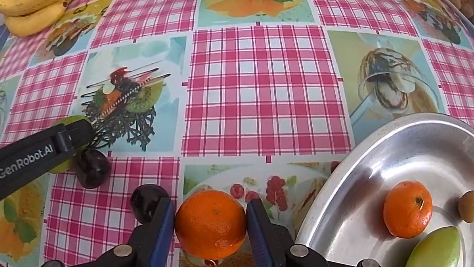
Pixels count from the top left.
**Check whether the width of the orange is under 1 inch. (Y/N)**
N.

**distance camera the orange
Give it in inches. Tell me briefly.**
The orange is at a depth of 4.4 inches.

